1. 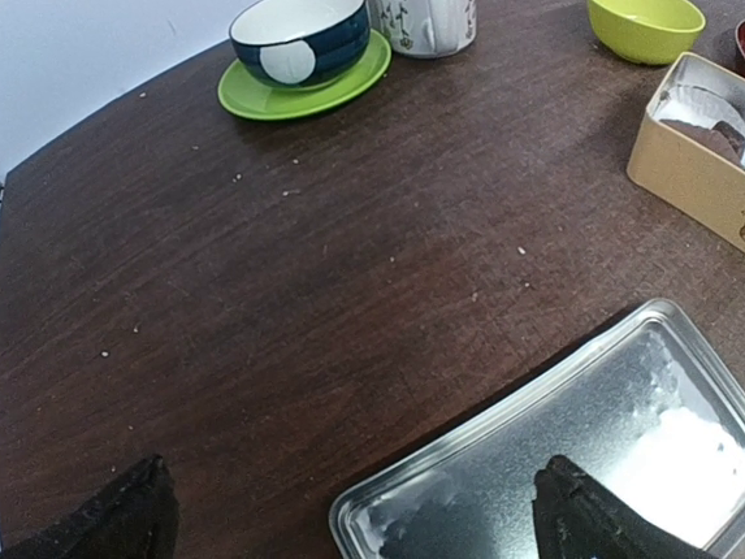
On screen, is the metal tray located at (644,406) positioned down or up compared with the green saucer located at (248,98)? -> down
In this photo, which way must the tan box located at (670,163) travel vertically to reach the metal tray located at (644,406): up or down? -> down
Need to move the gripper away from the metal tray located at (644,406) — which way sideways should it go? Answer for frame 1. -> left
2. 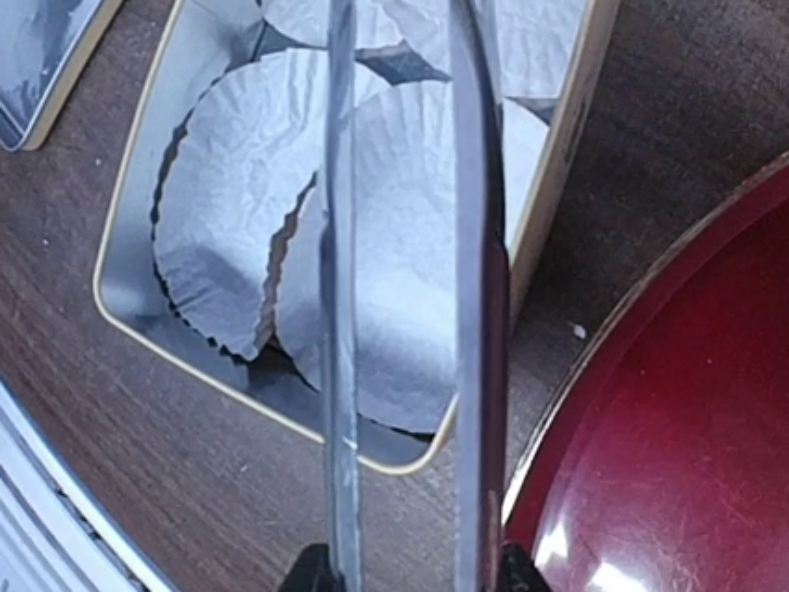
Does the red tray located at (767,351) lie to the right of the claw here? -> Yep.
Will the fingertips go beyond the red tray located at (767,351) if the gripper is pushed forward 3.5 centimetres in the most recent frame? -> Nope.
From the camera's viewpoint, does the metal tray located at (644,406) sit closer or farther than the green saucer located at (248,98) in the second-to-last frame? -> closer
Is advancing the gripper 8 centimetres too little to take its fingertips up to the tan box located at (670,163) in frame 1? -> Yep.
